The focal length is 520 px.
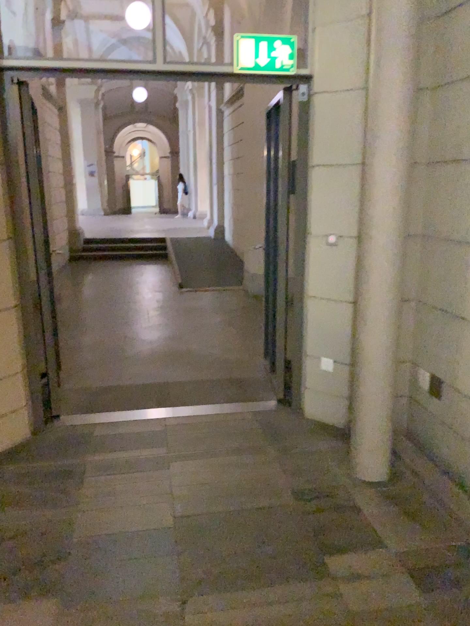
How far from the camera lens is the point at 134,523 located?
7.88 feet

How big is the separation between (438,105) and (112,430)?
8.68ft

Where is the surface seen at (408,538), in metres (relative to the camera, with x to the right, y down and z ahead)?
(0.77, 1.03, 2.31)

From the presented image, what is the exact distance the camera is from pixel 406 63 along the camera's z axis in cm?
276

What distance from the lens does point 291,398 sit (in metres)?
3.76

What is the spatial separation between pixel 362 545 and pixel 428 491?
593mm

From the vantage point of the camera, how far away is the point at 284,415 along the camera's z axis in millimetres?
3549

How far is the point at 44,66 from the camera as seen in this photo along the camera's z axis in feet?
9.50

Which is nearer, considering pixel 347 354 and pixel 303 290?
pixel 347 354

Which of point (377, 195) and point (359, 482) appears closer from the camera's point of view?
point (377, 195)

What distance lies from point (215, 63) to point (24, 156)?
4.04 ft

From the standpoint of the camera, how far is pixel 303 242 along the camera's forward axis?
132 inches

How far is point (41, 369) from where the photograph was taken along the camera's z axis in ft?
10.6

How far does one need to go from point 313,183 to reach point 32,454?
2323 mm

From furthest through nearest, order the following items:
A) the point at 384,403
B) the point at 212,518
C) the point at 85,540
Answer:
the point at 384,403, the point at 212,518, the point at 85,540

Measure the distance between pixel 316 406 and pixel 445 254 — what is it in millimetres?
1286

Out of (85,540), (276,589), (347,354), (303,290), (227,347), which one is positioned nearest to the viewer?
(276,589)

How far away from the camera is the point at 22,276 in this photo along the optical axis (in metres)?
3.13

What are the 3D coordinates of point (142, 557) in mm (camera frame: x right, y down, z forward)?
(-387, 1058, 2186)

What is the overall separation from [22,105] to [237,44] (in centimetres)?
129

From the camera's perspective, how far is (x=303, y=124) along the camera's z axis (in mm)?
3238

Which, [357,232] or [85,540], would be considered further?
[357,232]

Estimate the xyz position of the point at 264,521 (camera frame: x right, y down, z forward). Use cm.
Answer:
(14, 100, 242)
